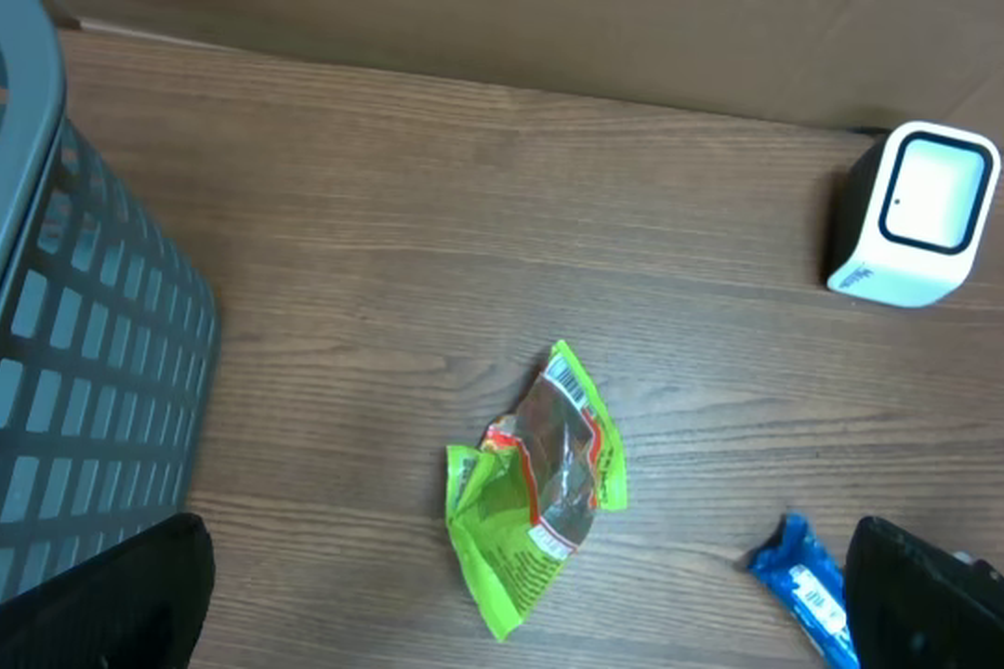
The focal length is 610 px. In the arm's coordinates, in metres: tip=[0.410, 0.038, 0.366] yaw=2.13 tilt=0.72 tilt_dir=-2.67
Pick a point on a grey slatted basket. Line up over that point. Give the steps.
Grey slatted basket: at (17, 335)
Going straight down, the gripper lands at: (483, 510)
Offset right in the picture: about -0.192 m
Offset up in the picture: about 0.070 m
Picture right, in the arm's axes = (cos(yaw), sin(yaw)) = (cos(2.13), sin(2.13)) = (-0.531, 0.848)
Picture up, in the arm's axes = (-sin(yaw), cos(yaw)) = (-0.848, -0.531)
Move = offset right * picture right + offset up * picture up = -0.192 * (-0.531, 0.848) + 0.070 * (-0.848, -0.531) = (0.043, -0.200) m
Goal = tip + move = (0.410, 0.038) + (0.043, -0.200) = (0.453, -0.162) m
Length of the move = sqrt(0.043^2 + (-0.200)^2) = 0.205 m
Lined up before the move (within 0.02 m)? 0.205 >= 0.02, so no
